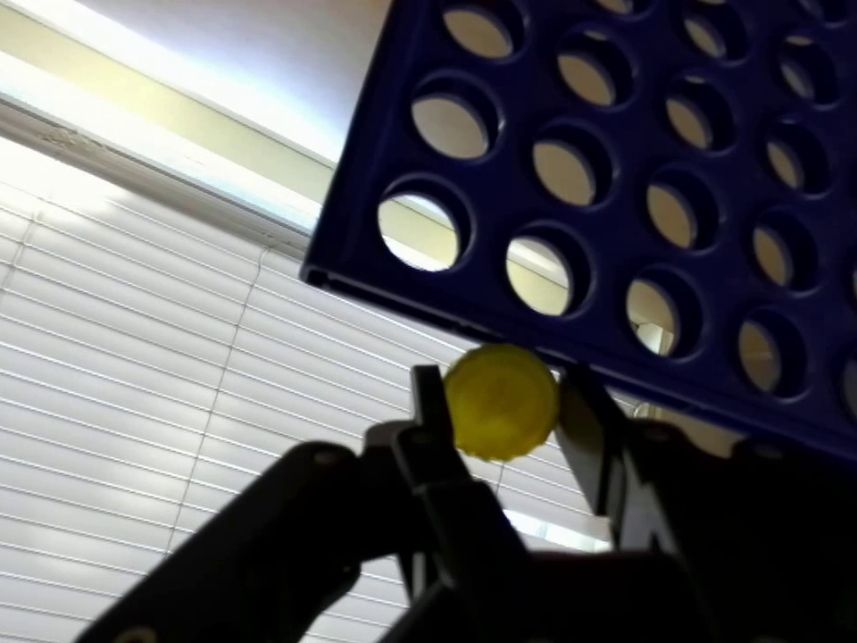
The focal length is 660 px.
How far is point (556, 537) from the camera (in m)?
0.743
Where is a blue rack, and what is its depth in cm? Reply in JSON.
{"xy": [812, 81], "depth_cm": 17.7}
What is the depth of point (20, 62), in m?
0.597
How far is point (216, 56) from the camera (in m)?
0.533
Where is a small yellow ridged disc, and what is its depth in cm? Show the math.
Pixel: (499, 380)
Edges: (491, 345), (514, 457)
Size in pixels = sqrt((514 - 491)^2 + (457 - 345)^2) = 114 px
Actual size ≈ 2.6 cm
Distance = focal length * actual size / size in pixels = 660 * 2.6 / 114 = 15.1 cm
